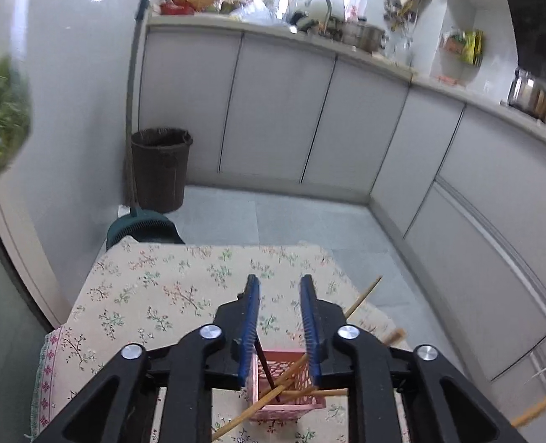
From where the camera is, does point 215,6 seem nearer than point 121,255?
No

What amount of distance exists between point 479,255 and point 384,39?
120.4 centimetres

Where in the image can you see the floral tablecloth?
[165,294]

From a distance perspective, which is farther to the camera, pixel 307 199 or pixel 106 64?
pixel 307 199

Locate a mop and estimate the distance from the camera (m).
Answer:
(131, 114), 0.591 m

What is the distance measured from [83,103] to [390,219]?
131.0cm

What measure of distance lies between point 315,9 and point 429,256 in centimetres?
133.0

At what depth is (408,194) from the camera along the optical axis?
1048mm

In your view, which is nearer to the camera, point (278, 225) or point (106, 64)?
point (106, 64)

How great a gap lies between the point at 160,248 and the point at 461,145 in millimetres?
1007

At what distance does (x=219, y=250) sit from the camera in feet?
1.676

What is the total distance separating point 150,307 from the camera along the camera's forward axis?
14.72 inches

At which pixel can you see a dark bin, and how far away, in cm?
(161,168), 86.7 cm

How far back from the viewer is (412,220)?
100.8cm

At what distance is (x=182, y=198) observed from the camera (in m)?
1.064

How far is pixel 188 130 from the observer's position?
104.8cm

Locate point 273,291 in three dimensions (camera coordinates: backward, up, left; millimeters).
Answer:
(-460, -127, 0)

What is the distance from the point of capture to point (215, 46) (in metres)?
0.844

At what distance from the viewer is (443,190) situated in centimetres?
83.7

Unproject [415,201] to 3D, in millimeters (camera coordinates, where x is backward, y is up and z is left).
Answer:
(-994, 88, -615)

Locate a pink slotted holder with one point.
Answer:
(288, 392)
